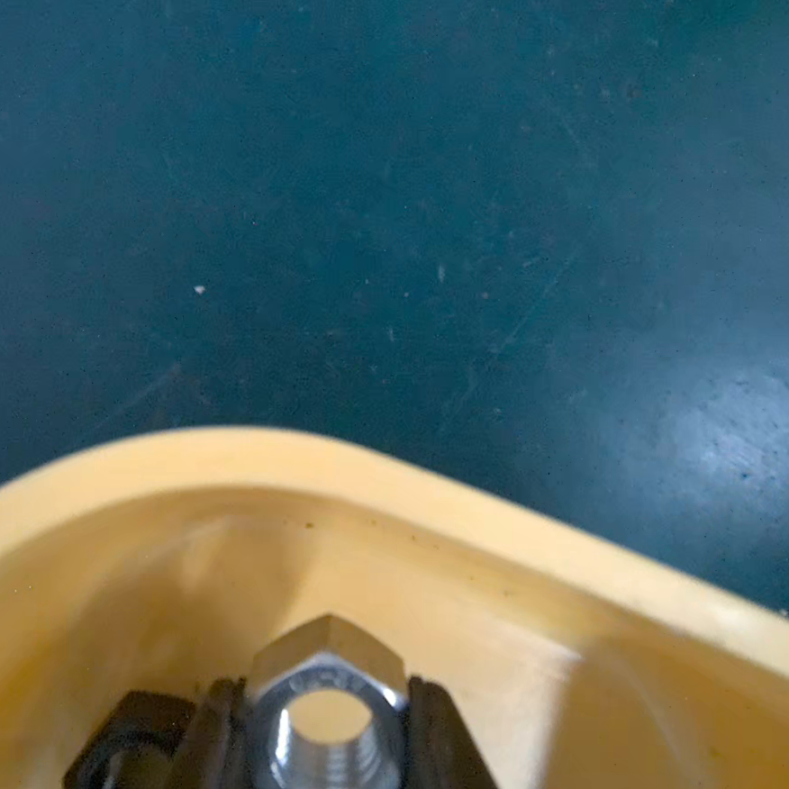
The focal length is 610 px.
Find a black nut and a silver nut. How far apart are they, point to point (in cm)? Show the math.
Black nut: pixel (114, 777), depth ≈ 11.1 cm
Silver nut: pixel (324, 784), depth ≈ 8.8 cm
Offset across the image ≈ 4.1 cm
Depth offset = 11.1 - 8.8 = 2.3 cm
Straight-line distance = √(offset across the image² + depth offset²) = √(4.1² + 2.3²) = 4.7 cm
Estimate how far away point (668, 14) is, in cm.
14.5
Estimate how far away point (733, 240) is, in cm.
14.2
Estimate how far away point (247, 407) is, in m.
0.13
